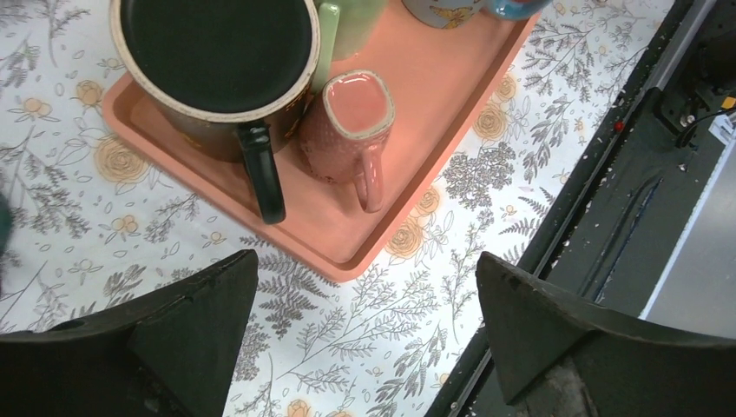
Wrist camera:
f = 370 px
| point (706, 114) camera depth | 16.9 in |
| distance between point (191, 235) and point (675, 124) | 20.5 in |
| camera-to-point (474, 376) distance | 13.8 in |
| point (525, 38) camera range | 13.8 in |
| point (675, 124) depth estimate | 16.5 in |
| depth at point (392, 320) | 13.1 in |
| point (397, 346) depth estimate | 13.1 in |
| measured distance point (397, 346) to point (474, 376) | 3.3 in |
